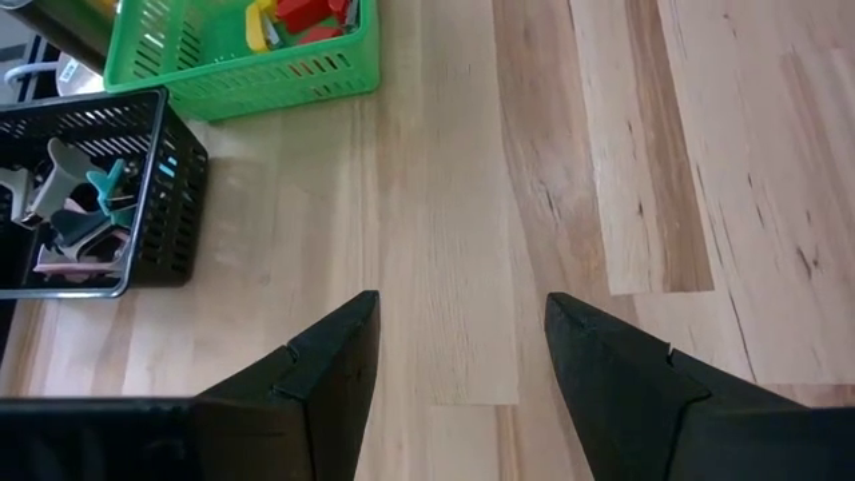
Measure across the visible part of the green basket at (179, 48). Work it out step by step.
Real span ≈ 15.4 cm
Edge pixels: (108, 60), (378, 60)
Span in pixels = 378 - 108 = 270 px
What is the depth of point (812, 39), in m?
0.22
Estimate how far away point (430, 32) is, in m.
0.27
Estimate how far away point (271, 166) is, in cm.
27.1
